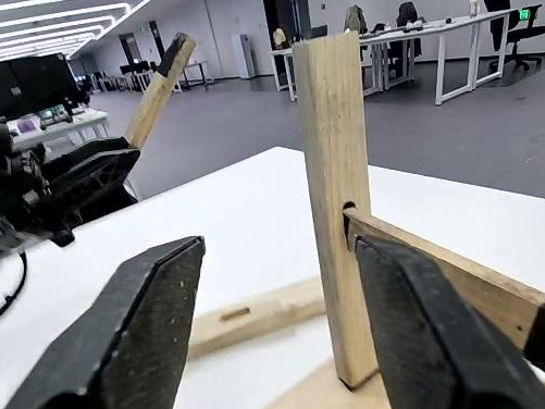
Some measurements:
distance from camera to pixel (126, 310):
2.4in
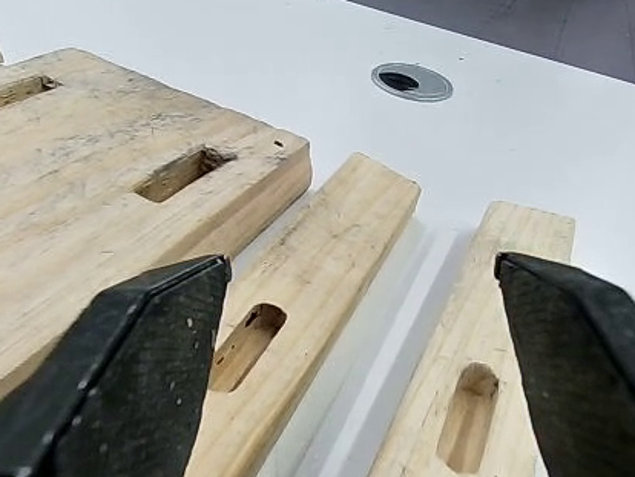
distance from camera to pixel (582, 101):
12.9in
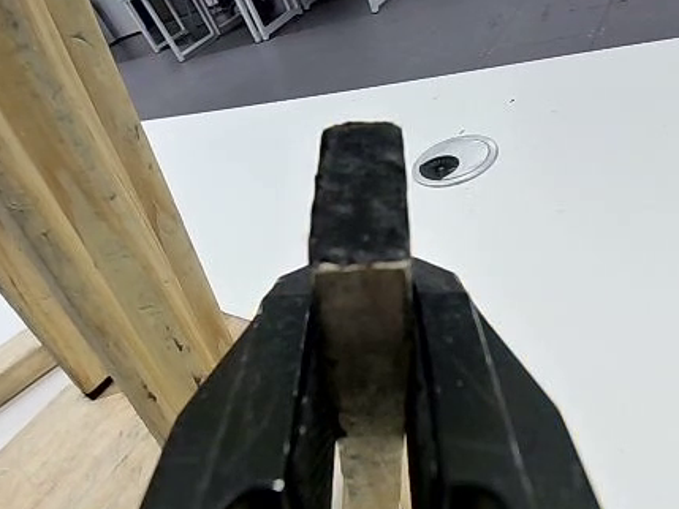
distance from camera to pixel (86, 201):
4.7in
